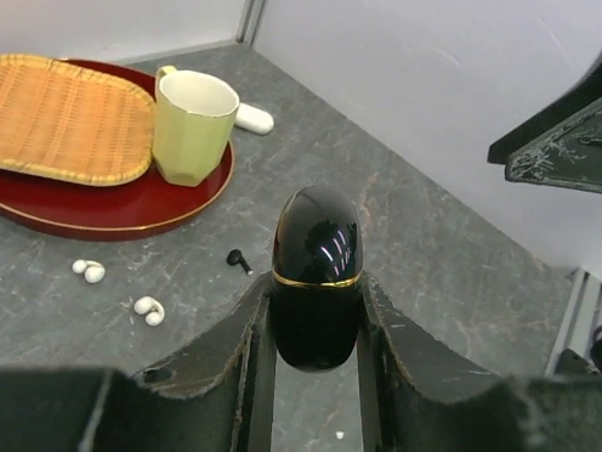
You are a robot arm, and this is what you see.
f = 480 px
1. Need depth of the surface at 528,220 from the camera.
75.1 centimeters
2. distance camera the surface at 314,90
89.1 centimeters
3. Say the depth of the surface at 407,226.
66.3 centimeters
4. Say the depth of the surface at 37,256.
44.2 centimeters
